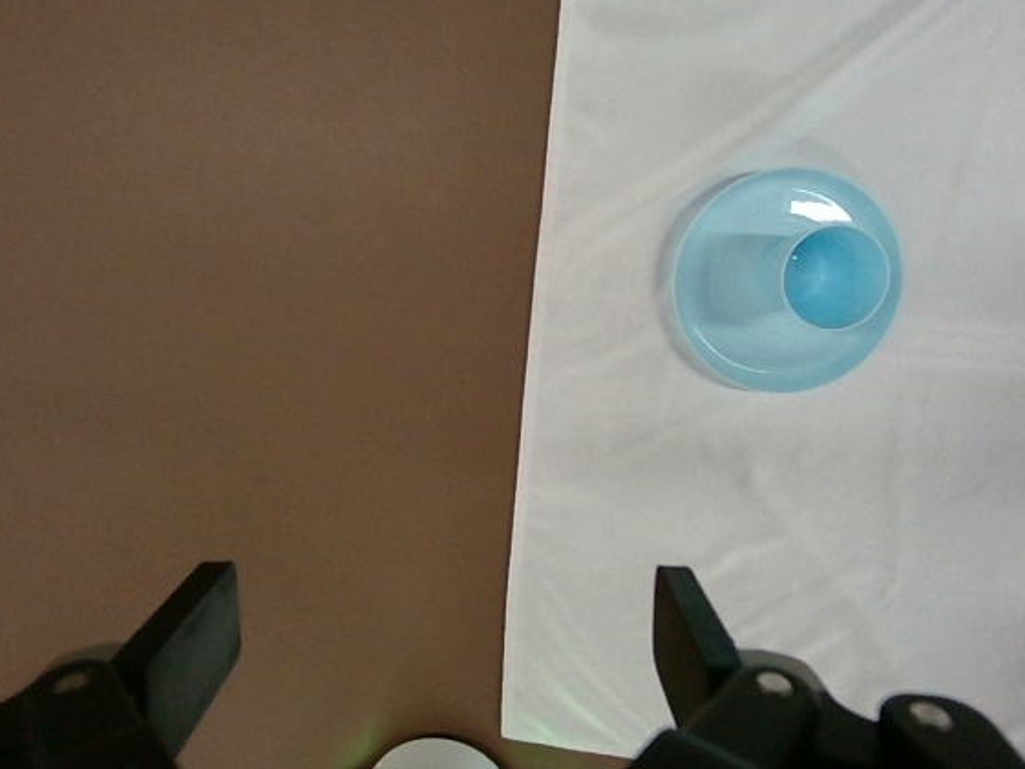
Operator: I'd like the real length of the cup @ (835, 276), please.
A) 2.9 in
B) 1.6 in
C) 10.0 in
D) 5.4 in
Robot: D) 5.4 in
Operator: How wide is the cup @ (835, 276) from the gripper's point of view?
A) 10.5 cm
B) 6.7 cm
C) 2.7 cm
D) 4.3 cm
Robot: B) 6.7 cm
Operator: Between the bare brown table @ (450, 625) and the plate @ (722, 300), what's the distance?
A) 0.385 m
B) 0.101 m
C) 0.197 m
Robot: A) 0.385 m
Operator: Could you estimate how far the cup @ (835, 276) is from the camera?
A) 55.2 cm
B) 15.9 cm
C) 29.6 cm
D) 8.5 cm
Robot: A) 55.2 cm
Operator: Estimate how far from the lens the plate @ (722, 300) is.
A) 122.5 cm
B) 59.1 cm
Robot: B) 59.1 cm
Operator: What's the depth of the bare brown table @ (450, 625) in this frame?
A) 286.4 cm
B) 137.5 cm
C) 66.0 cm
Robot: C) 66.0 cm
